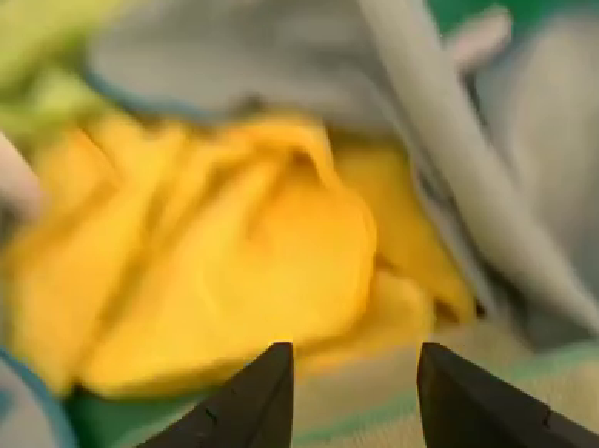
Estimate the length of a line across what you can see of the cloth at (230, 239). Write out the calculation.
True span ≈ 18.8 cm
Edge pixels: (2, 276), (420, 210)
Apparent span = √((420 − 2)² + (276 − 210)²) = 423 px
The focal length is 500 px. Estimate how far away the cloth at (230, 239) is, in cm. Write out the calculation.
Depth = focal length × true span / apparent span = 500 × 18.8 / 423 = 22.2 cm
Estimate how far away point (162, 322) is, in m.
0.210
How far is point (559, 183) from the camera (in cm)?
22.5
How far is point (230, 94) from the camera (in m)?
0.232
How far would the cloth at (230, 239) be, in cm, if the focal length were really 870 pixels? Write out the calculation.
Depth = focal length × true span / apparent span = 870 × 18.8 / 423 = 38.7 cm
